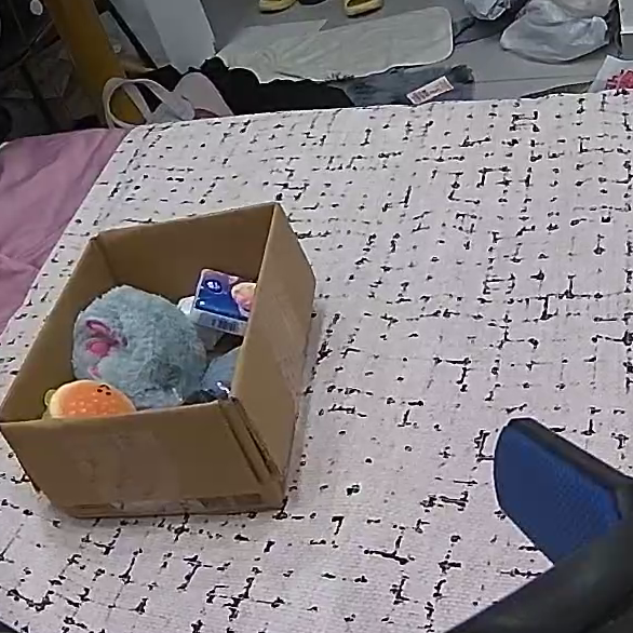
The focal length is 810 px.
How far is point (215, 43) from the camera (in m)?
2.31
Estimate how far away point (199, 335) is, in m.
0.57
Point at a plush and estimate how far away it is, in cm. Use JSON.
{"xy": [133, 347], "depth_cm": 52.7}
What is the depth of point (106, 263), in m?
0.62
